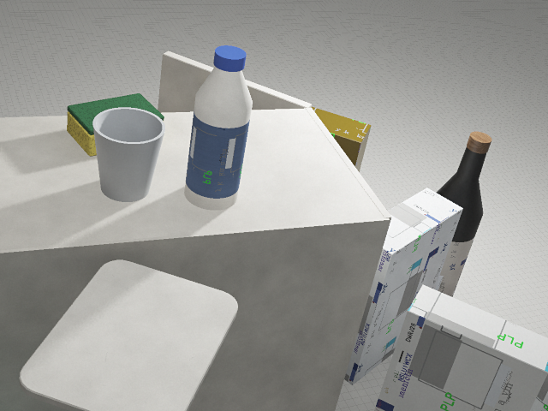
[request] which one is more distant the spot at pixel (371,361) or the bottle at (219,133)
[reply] the spot at pixel (371,361)
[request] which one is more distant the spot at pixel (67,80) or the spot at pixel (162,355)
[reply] the spot at pixel (67,80)
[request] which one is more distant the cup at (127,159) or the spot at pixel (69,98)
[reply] the spot at pixel (69,98)
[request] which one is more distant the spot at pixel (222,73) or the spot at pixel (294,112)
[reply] the spot at pixel (294,112)
